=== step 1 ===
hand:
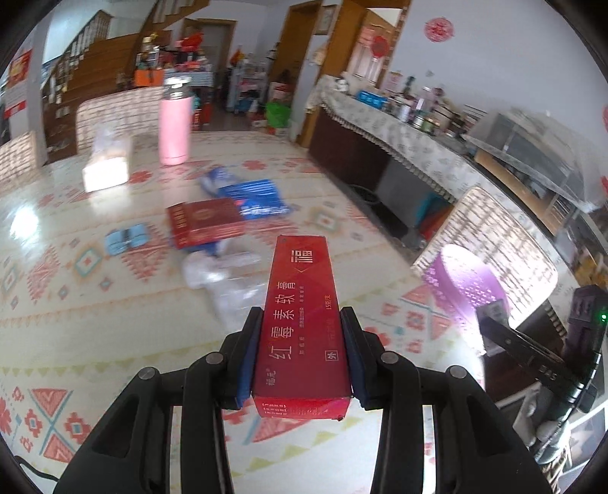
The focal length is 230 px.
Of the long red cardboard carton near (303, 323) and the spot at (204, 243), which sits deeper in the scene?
Looks like the spot at (204, 243).
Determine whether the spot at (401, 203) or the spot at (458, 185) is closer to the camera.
I'd say the spot at (458, 185).
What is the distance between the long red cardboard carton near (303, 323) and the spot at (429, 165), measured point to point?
Just about 1.10 m.
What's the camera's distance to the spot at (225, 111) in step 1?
3.27 m.
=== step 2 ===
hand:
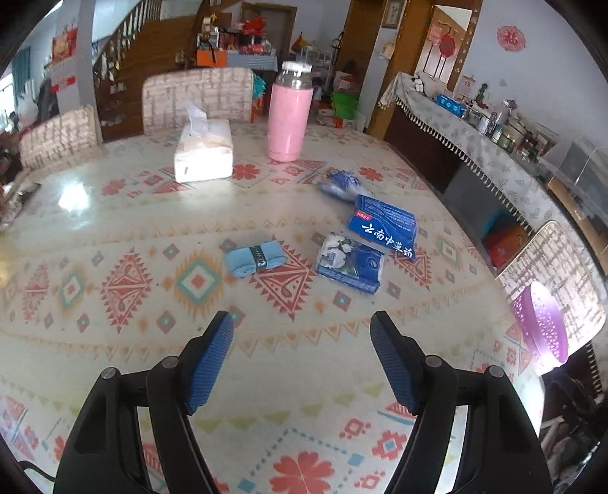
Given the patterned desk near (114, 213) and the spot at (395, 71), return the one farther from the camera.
I think the spot at (395, 71).
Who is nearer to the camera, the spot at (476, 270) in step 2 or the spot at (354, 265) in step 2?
The spot at (354, 265) in step 2, I think.
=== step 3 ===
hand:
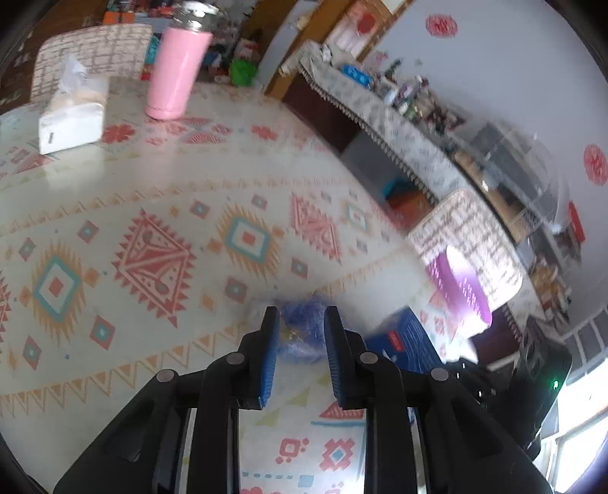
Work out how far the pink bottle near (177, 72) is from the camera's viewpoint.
Somewhere near 0.21 m.
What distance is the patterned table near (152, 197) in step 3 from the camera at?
Depth: 0.19 m.
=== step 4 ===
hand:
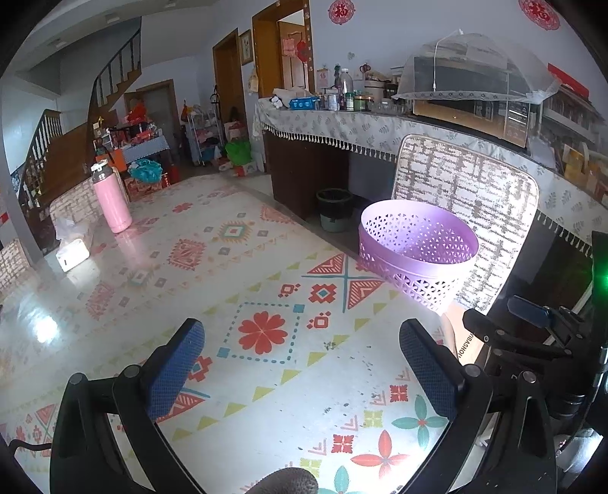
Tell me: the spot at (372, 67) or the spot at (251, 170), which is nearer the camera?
Pretty sure it's the spot at (372, 67).
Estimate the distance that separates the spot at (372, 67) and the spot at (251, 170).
approx 2.17 m
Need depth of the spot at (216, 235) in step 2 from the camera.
0.28 m, roughly.
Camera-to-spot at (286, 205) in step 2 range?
The spot at (286, 205) in step 2 sits about 0.33 m away.
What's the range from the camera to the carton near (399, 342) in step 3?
About 0.17 m from the camera.
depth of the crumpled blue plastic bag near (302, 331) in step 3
The crumpled blue plastic bag near (302, 331) in step 3 sits about 0.18 m away.
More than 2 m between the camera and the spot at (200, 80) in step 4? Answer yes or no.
Yes.
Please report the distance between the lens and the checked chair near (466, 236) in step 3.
Its depth is about 0.61 m.
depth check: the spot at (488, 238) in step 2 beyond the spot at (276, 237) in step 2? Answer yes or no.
Yes.
